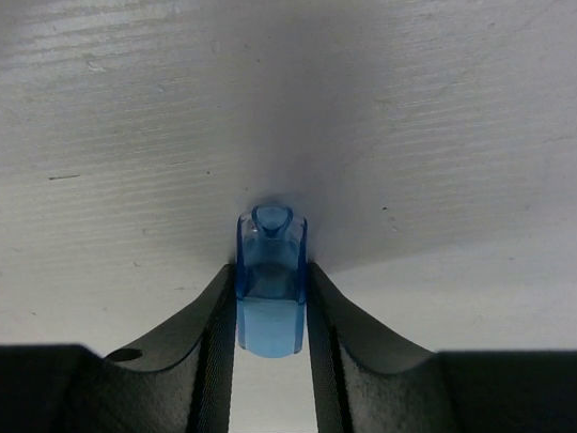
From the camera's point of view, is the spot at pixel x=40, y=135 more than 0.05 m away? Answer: yes
